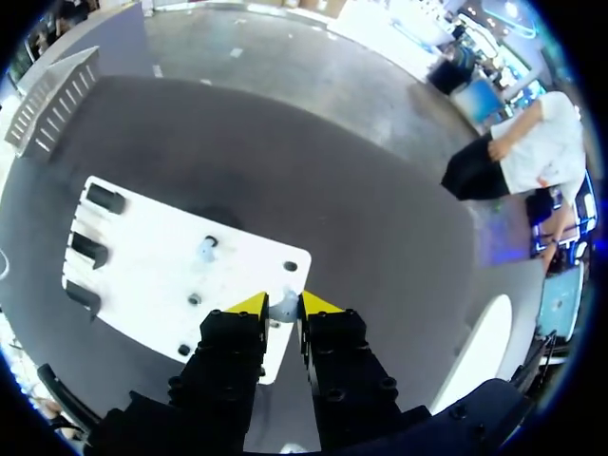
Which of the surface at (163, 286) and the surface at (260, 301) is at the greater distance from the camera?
The surface at (163, 286) is further.
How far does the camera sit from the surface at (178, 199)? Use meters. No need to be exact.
It's about 0.19 meters away.
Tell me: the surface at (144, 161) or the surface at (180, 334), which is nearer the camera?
That's the surface at (180, 334).
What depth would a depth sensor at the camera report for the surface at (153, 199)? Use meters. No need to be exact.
Somewhere near 0.18 meters.
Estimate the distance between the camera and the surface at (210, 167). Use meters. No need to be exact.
Around 0.20 meters.
